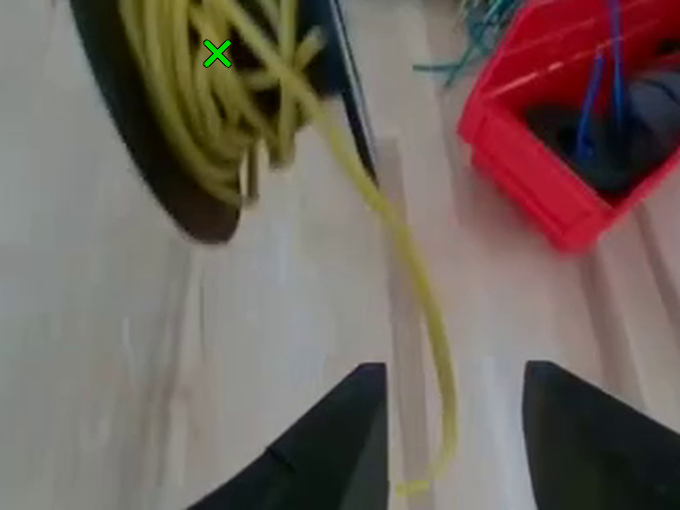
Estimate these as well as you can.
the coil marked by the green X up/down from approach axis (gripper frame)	Up 2 inches.
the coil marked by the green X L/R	Left.
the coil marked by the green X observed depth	4 inches.
